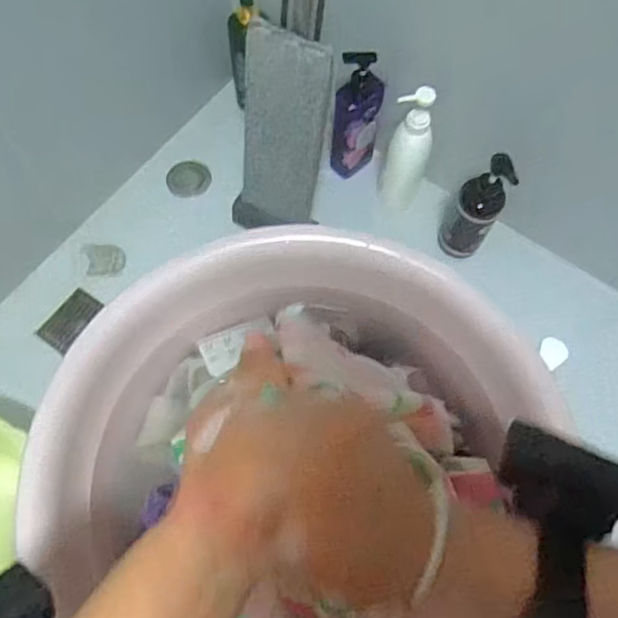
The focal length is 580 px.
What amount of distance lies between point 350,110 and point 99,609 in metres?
0.805

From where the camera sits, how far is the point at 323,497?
264mm

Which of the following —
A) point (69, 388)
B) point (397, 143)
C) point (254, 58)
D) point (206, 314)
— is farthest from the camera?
point (397, 143)

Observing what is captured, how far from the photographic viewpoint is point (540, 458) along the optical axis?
28.4 centimetres

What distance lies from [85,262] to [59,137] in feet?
0.657

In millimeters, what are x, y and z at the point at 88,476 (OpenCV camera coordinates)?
(-173, 131, 457)

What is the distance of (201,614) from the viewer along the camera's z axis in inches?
10.77

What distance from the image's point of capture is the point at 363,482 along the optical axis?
0.914 feet

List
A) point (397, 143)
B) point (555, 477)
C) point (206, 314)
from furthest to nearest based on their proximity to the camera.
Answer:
point (397, 143) → point (206, 314) → point (555, 477)

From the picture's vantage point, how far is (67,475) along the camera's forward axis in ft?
1.438

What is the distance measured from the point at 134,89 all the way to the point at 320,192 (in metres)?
0.353

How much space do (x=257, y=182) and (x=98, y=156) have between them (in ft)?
0.867

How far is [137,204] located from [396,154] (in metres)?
0.448

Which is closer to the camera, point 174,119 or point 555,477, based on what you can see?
point 555,477

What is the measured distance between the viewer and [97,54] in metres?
0.883

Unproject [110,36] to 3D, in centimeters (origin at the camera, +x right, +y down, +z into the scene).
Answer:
(-30.2, -41.3, 88.6)

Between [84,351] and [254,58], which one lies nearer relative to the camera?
[84,351]

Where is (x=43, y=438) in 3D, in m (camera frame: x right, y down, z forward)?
(-0.196, 0.095, 0.432)

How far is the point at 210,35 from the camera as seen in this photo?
0.981 m

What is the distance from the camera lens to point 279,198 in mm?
894

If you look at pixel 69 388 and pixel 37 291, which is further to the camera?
pixel 37 291

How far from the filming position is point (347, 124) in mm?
927
